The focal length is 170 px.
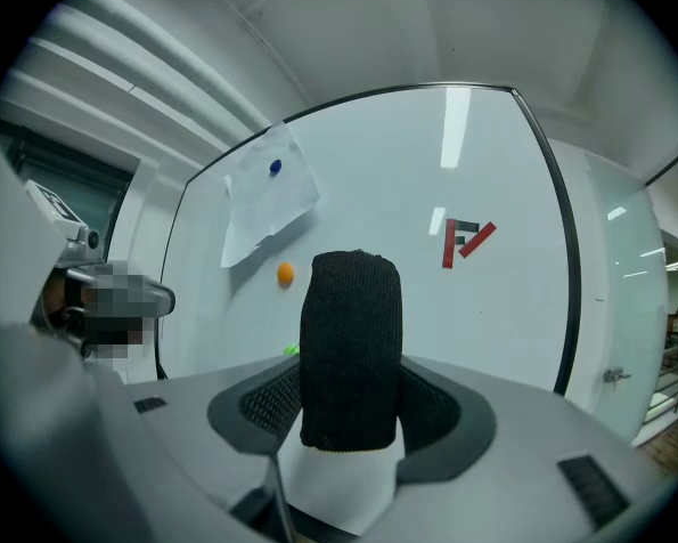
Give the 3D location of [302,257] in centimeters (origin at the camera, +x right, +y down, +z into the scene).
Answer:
(-5.3, -2.0, 24.5)

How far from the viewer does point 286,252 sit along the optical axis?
0.854ft

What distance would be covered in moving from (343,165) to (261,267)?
0.21 m

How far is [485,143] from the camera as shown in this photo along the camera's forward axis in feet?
0.51

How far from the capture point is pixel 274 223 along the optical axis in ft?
0.87

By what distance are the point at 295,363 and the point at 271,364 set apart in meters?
0.01

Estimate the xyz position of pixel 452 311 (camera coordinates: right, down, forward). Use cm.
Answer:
(11.7, 4.2, 15.4)

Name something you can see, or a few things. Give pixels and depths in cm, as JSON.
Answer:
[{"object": "eraser", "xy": [350, 339], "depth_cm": 9.1}]

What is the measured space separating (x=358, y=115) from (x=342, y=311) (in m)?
0.35

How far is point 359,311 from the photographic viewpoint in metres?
0.09

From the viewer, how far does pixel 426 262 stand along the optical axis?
6.83 inches

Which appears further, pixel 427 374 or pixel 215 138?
pixel 215 138

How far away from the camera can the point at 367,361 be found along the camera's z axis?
0.09 m

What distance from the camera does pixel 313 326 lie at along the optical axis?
3.95 inches

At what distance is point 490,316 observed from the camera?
0.447 ft

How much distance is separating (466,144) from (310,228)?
0.835 ft

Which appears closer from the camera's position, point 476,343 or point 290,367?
point 290,367

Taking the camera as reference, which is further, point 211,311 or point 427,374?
point 211,311
